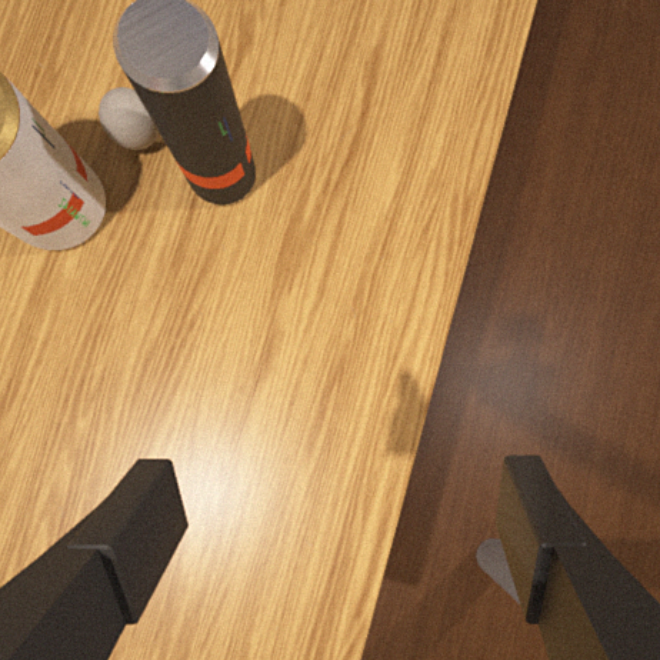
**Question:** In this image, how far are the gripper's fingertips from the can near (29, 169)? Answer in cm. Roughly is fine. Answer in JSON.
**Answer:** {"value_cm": 30}

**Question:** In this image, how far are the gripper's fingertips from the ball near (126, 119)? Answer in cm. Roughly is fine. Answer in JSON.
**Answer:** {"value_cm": 36}

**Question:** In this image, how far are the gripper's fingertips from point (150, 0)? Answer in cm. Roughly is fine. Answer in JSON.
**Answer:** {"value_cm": 29}

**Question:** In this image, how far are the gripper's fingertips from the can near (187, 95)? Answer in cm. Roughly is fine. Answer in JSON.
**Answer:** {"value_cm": 25}

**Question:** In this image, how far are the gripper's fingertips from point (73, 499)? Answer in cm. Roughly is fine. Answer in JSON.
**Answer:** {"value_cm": 33}

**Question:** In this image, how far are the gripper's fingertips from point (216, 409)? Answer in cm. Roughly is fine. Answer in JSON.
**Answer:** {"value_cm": 29}

